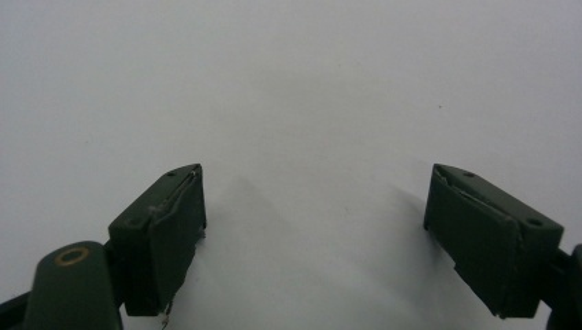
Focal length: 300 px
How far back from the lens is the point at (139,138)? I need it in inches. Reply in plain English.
The range from the camera to the point at (139,138) is 5.0 in.
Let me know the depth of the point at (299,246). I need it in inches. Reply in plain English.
The point at (299,246) has a depth from the camera of 4.1 in.
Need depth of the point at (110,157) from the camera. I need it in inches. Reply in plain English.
In camera coordinates, the point at (110,157) has a depth of 4.8 in.
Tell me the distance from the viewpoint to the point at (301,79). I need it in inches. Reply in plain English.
The distance between the lens and the point at (301,79) is 5.6 in.
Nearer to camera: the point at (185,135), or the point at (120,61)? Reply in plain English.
Comparing the point at (185,135) and the point at (120,61), the smaller distance from the camera belongs to the point at (185,135).
